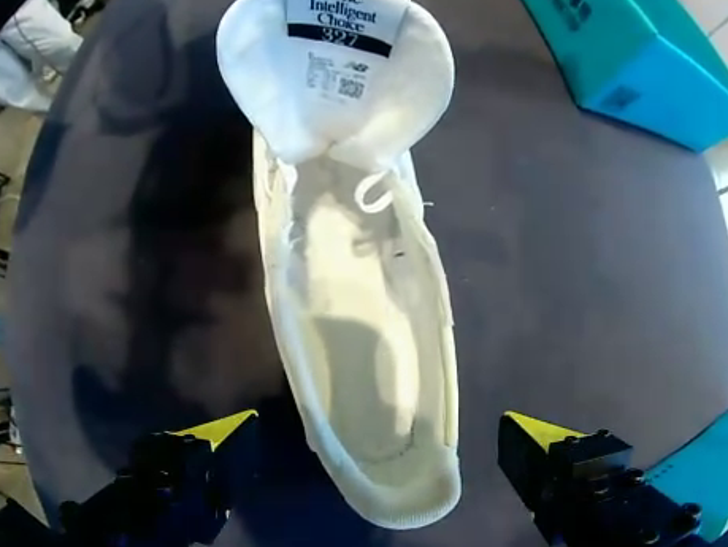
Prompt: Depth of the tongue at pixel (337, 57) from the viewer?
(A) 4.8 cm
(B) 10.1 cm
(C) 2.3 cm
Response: B

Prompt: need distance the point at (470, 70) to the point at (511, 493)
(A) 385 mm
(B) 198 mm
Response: A

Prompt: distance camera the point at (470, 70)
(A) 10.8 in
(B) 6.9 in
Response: A

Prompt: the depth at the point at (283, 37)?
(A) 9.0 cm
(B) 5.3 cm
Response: A

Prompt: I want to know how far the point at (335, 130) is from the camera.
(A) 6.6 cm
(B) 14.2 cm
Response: B

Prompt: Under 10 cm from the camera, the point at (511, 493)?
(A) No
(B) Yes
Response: A

